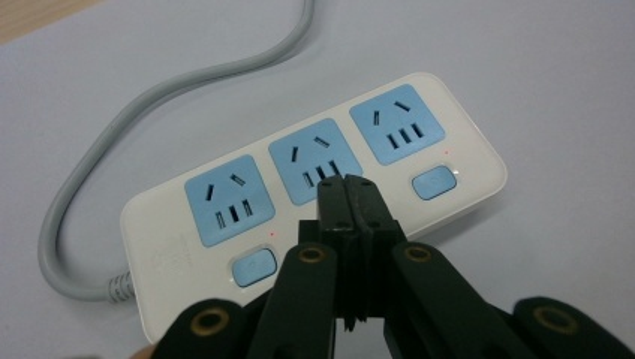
depth from camera for the surface at (277, 148)
[millimetres] ~153 millimeters.
please estimate depth for the surface at (39, 141)
[millimetres] ~204 millimeters.
Compute the depth of the surface at (26, 234) in camera coordinates. [millimetres] ~181 millimeters.
What distance is the surface at (388, 177) from the camera at (millimetres)? ~143 millimeters.
How far back from the lens is the surface at (83, 181) (millimetres)? ~190 millimeters.
Looking at this photo, what's the depth of the surface at (47, 207) (millimetres)? ~186 millimeters.
